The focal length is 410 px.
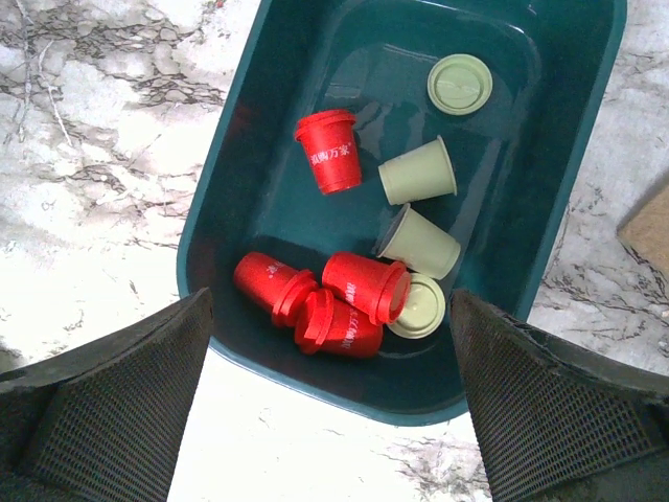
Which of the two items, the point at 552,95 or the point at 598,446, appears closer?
the point at 598,446

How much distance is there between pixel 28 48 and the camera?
11.40 inches

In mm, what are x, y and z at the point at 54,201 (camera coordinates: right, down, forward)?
(-196, -36, 282)

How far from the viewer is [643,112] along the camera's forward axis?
0.777ft

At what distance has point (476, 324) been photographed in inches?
4.76

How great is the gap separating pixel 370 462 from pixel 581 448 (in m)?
0.204

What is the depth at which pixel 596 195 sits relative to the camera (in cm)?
23.9

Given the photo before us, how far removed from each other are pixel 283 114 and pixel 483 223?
136 mm

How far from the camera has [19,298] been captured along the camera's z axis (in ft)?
0.928

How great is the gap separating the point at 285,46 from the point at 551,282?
0.666 feet

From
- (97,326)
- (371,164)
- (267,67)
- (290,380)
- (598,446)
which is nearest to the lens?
(598,446)

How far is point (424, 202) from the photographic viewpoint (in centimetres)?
24.6

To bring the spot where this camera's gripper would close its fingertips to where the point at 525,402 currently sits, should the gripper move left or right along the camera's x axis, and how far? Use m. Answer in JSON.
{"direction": "right", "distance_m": 0.047}

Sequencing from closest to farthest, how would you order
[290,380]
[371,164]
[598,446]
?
[598,446] → [290,380] → [371,164]

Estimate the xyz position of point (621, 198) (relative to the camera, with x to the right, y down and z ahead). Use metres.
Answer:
(0.166, -0.032, 0.237)

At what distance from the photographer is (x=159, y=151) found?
0.274 metres

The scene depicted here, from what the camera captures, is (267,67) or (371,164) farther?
(371,164)

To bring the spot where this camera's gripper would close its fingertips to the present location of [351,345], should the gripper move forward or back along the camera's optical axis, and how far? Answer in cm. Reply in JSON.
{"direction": "forward", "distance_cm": 7.2}

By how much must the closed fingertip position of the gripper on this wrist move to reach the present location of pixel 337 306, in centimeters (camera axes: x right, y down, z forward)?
(0.6, 1.1, 7.2)

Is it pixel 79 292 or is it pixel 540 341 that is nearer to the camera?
pixel 540 341

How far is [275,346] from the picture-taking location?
0.707 feet

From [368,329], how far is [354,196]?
82mm

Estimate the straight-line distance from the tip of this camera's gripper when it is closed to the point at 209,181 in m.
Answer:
0.092

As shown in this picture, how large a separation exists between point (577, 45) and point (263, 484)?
30.5 centimetres

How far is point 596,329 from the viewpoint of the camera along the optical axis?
0.236 metres

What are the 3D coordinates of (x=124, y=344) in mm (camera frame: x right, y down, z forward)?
(-48, 21, 93)

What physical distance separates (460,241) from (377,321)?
2.82 inches
